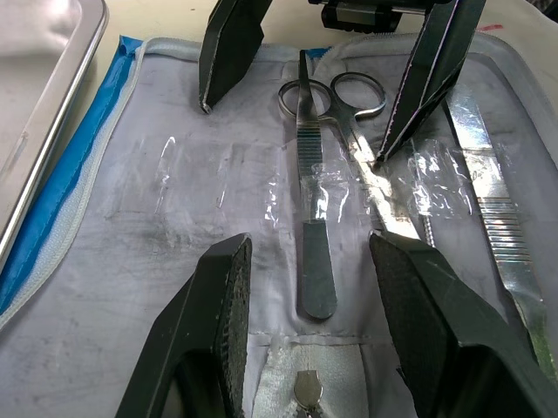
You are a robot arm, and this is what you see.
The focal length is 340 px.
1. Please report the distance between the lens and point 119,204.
11.5 cm
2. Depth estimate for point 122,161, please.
12.6 cm
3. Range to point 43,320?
9.4 cm
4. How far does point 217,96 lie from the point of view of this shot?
14.1 cm
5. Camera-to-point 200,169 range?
12.2 cm
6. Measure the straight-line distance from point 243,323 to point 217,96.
9.8 cm
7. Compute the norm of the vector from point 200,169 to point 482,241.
9.5 cm
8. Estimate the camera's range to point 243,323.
7.7 cm
